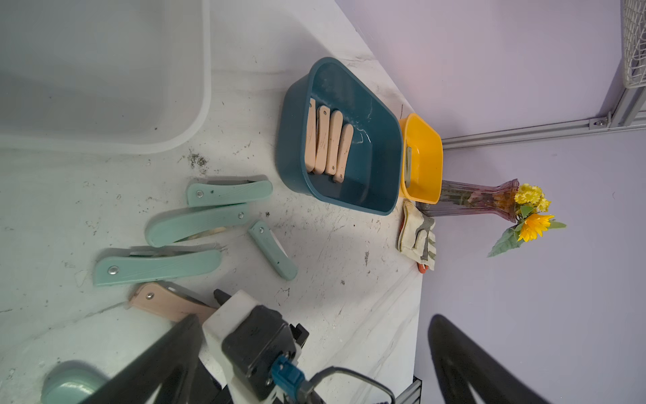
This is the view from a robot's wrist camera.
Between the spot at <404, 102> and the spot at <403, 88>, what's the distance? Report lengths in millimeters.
34 millimeters
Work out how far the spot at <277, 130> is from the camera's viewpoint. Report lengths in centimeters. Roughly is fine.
30 centimeters
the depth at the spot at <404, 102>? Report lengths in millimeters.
574 millimeters
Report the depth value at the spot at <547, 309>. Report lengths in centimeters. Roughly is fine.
57 centimeters
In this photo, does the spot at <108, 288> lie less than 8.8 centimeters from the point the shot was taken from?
No
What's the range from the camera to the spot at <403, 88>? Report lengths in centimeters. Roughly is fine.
57 centimeters
